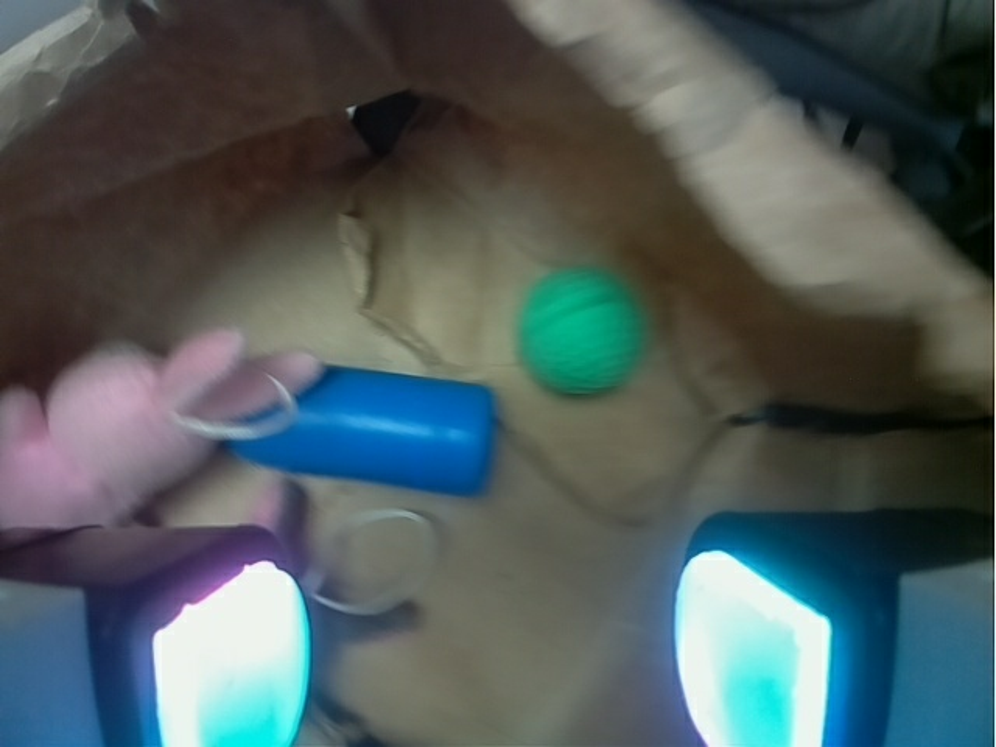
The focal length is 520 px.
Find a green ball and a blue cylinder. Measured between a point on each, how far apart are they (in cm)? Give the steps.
Green ball: pixel (578, 330), depth ≈ 13.9 cm
Blue cylinder: pixel (375, 428), depth ≈ 13.5 cm
Difference across the image ≈ 6.0 cm
Depth difference = 13.9 - 13.5 = 0.4 cm
Straight-line distance = √(difference across the image² + depth difference²) = √(6.0² + 0.4²) = 6.0 cm
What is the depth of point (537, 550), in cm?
16.6
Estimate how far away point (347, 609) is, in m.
0.158
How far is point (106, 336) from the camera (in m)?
0.144
